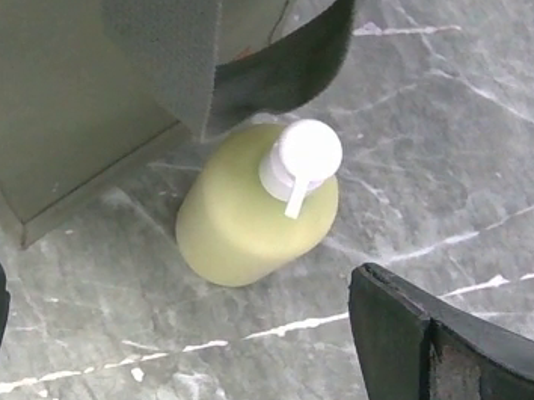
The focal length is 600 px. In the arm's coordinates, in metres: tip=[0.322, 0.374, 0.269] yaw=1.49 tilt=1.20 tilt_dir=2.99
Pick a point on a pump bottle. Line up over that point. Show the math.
Pump bottle: pixel (252, 206)
Spot straight below the gripper: (123, 345)
Error right in the image: about 0.054 m
Error up in the image: about 0.061 m
Image right, in the arm's axes = (cos(yaw), sin(yaw)) = (cos(1.49), sin(1.49)) = (0.081, 0.997)
Image up, in the arm's axes = (-sin(yaw), cos(yaw)) = (-0.997, 0.081)
Move = error right * image right + error up * image up = 0.054 * (0.081, 0.997) + 0.061 * (-0.997, 0.081) = (-0.056, 0.059) m
Target = tip + move = (0.322, 0.374) + (-0.056, 0.059) = (0.266, 0.433) m
Distance to move = sqrt((-0.056)^2 + 0.059^2) = 0.081 m
Lined up to begin with (within 0.02 m)? 0.081 >= 0.02, so no
